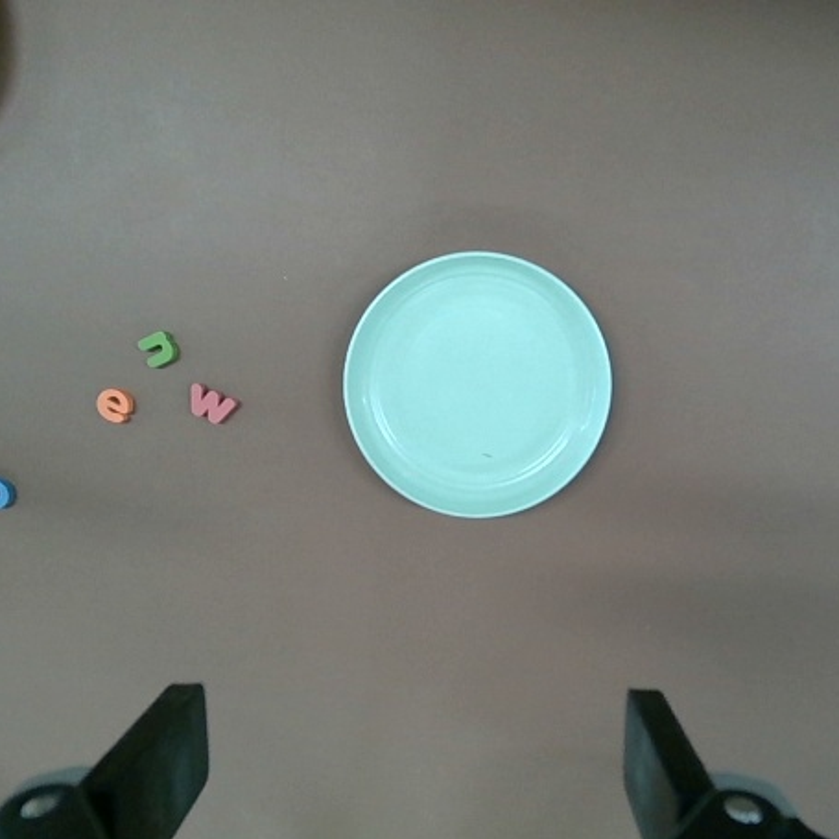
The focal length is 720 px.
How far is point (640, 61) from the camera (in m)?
0.51
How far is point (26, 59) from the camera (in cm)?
51.7
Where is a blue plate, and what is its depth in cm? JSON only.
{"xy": [478, 369], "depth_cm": 54.8}
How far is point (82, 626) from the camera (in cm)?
60.6
